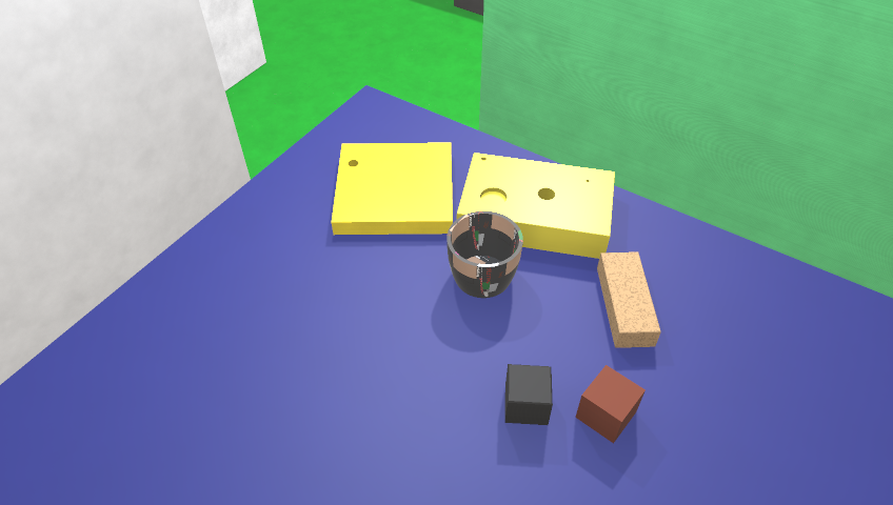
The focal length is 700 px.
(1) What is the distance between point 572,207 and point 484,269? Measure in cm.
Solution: 14.9
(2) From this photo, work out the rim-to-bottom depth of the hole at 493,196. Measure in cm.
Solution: 0.6
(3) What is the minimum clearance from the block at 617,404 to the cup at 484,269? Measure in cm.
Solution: 13.8
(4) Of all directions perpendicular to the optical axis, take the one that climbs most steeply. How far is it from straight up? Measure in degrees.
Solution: 49
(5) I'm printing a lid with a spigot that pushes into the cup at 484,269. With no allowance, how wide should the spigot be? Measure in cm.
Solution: 7.1
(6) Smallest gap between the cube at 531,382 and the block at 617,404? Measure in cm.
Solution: 2.6
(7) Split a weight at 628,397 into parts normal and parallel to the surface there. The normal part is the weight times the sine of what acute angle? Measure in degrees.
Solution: 90
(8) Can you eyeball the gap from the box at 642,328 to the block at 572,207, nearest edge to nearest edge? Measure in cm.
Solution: 1.3
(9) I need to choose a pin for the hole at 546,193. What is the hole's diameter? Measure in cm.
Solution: 2.0
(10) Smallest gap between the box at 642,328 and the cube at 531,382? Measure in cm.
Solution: 8.7
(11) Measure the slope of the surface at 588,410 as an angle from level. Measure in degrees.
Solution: 90
